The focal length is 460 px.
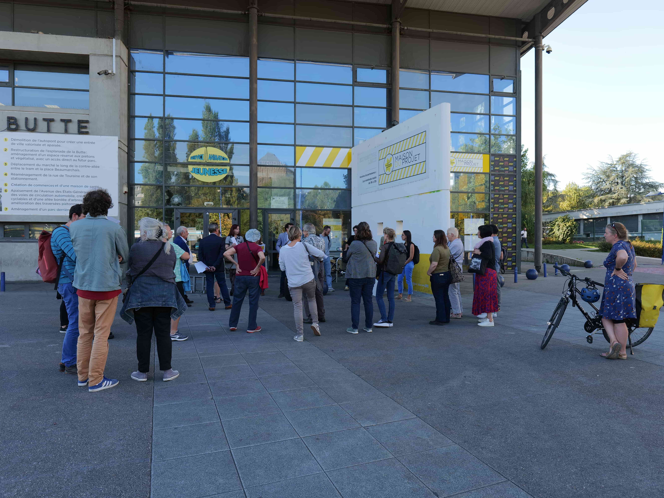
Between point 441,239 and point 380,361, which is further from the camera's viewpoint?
point 441,239

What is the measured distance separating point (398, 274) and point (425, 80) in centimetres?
1075

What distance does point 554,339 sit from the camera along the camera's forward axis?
682 centimetres

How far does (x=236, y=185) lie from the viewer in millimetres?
16301

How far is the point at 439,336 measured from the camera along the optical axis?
23.3ft

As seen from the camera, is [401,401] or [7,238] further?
[7,238]

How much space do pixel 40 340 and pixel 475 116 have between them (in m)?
16.1

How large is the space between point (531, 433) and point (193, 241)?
45.9ft

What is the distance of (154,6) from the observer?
15.5 meters

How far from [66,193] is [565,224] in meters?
36.5

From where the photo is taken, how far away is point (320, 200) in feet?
55.6

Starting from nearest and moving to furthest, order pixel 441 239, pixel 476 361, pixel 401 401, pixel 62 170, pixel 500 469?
pixel 500 469 → pixel 401 401 → pixel 476 361 → pixel 441 239 → pixel 62 170

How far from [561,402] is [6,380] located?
559 cm

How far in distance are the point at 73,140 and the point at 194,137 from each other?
12.2 ft

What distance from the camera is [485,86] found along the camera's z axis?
17.9 meters

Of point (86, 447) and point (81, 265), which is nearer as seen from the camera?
point (86, 447)

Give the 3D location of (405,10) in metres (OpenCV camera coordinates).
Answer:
(2.78, -8.94, 17.00)

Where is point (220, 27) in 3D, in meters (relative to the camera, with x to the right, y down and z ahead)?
(-3.94, -7.80, 16.16)

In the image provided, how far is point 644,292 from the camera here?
5.58 metres

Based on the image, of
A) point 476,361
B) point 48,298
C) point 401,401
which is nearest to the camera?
point 401,401

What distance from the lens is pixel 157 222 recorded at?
491cm

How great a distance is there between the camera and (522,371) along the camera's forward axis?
5220mm

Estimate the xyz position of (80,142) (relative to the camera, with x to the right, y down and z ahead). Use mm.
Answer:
(-8038, -3407, 14735)
